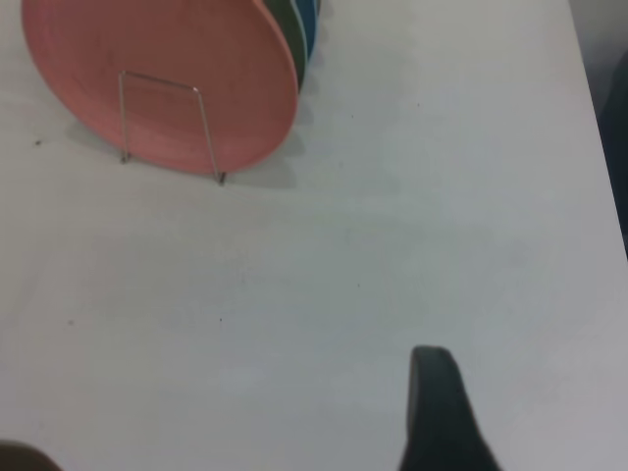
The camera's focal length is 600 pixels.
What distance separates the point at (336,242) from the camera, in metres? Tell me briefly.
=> It's 0.499 m away.
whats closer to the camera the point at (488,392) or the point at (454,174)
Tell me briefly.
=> The point at (488,392) is closest.
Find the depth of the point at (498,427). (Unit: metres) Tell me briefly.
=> 0.433 m, roughly.
